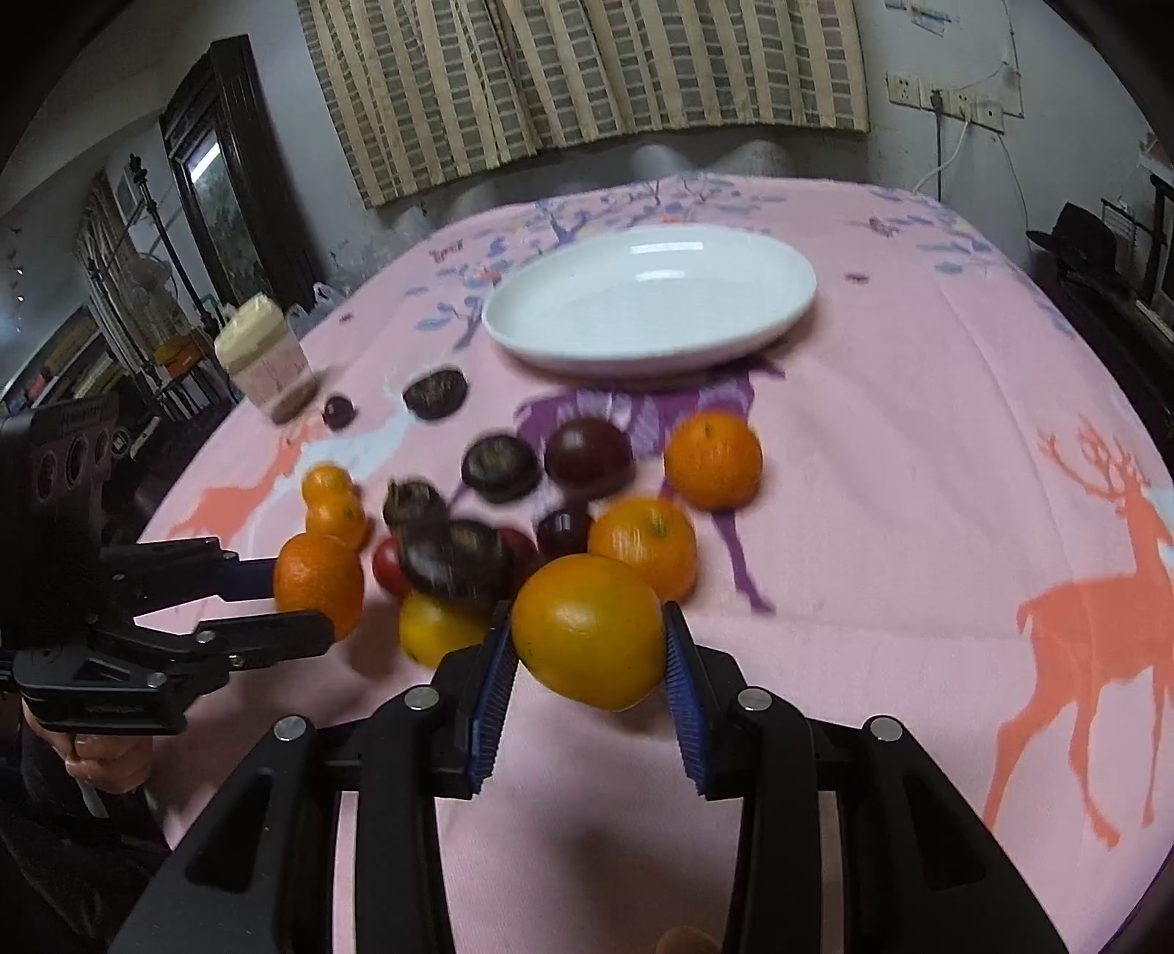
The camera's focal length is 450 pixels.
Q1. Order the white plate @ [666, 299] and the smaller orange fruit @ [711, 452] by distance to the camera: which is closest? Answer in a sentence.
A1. For the white plate @ [666, 299] versus the smaller orange fruit @ [711, 452], closer to the camera is the smaller orange fruit.

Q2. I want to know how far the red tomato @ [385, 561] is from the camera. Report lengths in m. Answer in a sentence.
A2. Relative to the camera, the red tomato @ [385, 561] sits at a depth of 0.191 meters.

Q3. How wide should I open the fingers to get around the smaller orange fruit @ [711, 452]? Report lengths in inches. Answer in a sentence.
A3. The smaller orange fruit @ [711, 452] is roughly 1.7 inches across.

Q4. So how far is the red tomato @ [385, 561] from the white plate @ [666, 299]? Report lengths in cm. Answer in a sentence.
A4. The white plate @ [666, 299] lies at a distance from the red tomato @ [385, 561] of about 28.3 centimeters.

